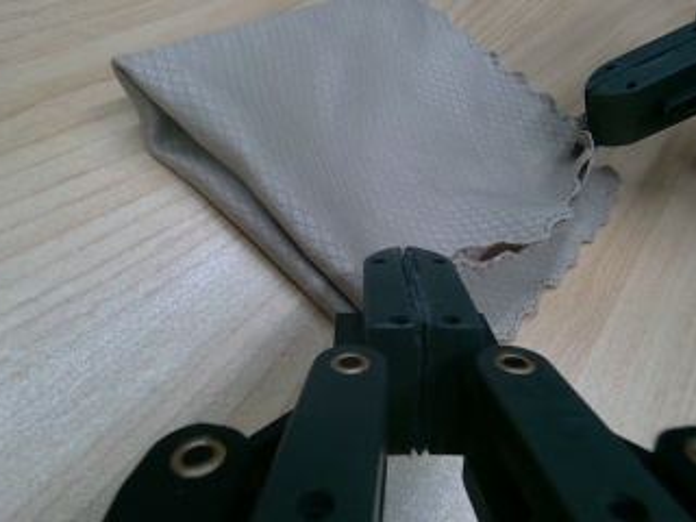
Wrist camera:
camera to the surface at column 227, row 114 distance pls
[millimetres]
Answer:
117 mm
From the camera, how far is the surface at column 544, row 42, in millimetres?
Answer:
227 mm
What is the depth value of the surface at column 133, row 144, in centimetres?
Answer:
13.3 cm
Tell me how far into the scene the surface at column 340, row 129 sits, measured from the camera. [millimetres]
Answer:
141 mm
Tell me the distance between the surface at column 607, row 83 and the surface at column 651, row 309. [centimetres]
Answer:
7.4 cm
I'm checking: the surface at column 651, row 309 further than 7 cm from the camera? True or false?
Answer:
True
